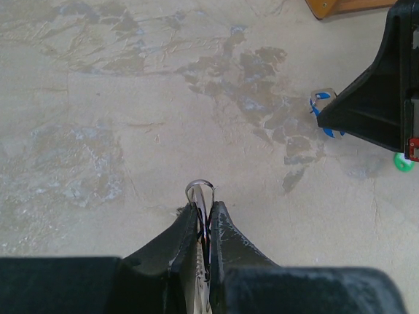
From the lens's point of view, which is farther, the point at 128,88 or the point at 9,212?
the point at 128,88

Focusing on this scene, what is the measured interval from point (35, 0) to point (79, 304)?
14.54 inches

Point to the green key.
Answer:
(403,163)

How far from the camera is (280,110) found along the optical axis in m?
0.303

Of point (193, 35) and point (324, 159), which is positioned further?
point (193, 35)

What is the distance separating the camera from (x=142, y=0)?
32.8 cm

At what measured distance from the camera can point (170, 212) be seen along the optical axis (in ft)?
0.815

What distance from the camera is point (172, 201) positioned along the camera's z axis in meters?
0.252

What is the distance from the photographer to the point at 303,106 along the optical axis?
0.309 metres

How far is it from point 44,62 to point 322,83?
0.296 m

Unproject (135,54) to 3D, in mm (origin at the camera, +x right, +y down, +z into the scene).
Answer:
(-77, -107, 301)

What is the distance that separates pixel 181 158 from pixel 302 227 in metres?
0.131

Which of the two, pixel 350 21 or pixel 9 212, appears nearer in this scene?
pixel 9 212

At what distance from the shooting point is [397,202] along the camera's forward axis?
0.284 m

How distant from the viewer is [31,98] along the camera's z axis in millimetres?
267

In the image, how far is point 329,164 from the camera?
28.8 cm

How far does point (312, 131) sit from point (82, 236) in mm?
242

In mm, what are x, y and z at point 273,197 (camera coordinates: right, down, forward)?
(61, 38, 267)
